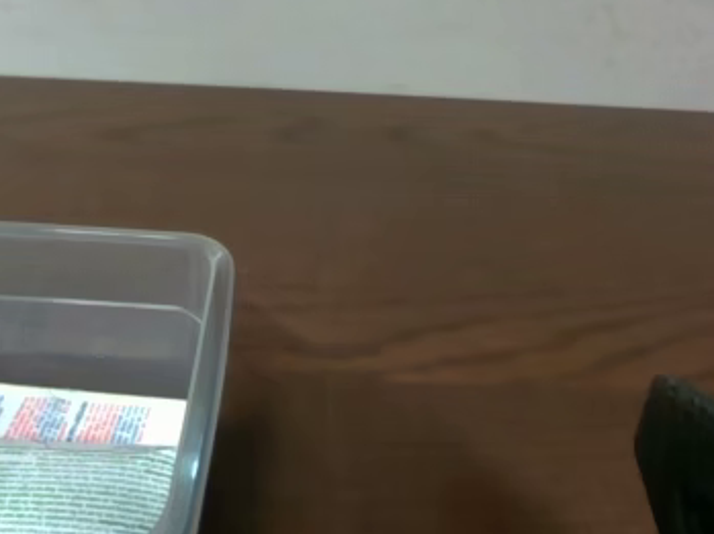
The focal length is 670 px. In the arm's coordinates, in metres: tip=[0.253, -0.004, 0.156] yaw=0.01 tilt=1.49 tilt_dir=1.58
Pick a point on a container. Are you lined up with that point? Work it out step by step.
Container: at (62, 307)
Spot straight below the gripper: below the picture
Error right in the picture ≈ -0.106 m
Error up in the picture ≈ 0.156 m
Picture right, in the arm's axes = (cos(yaw), sin(yaw)) = (cos(0.01), sin(0.01)) = (1.000, 0.010)
Picture up, in the arm's axes = (-sin(yaw), cos(yaw)) = (-0.010, 1.000)
Move = error right · picture right + error up · picture up = -0.106 · (1.000, 0.010) + 0.156 · (-0.010, 1.000) = (-0.108, 0.155) m
New position = tip + move = (0.253, -0.004) + (-0.108, 0.155) = (0.145, 0.151) m
Length of the move = √((-0.108)² + 0.155²) = 0.189 m
Lined up (within 0.02 m)? 0.189 ≥ 0.02, so no
